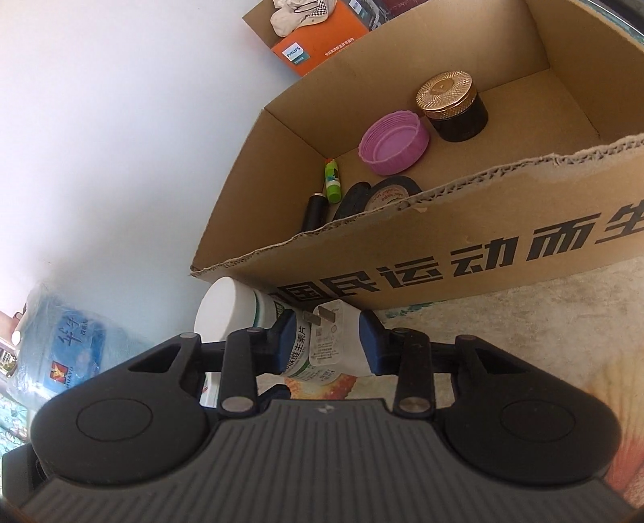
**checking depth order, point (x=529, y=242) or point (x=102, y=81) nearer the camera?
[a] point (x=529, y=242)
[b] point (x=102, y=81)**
a

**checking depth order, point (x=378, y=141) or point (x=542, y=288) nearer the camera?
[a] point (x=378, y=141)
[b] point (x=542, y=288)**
b

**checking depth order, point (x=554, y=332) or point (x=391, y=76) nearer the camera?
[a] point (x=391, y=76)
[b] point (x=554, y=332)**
b

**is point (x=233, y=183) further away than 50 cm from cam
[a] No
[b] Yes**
a

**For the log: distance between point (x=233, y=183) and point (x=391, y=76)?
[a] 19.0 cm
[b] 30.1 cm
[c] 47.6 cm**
a

